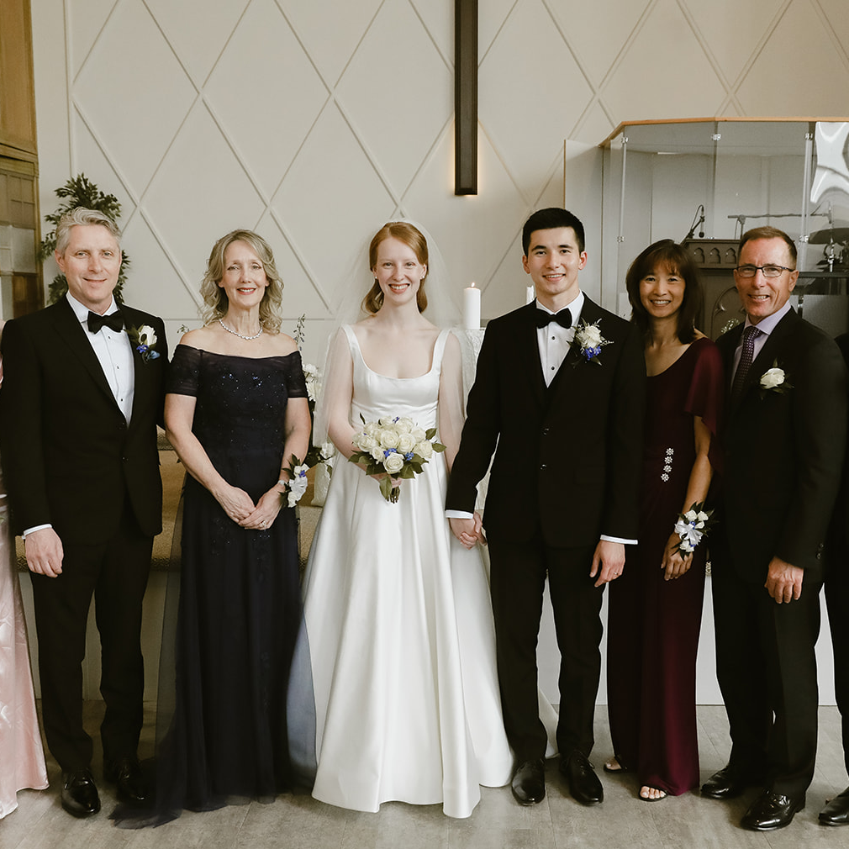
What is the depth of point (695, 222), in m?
6.770
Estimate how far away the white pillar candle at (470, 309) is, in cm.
417.6
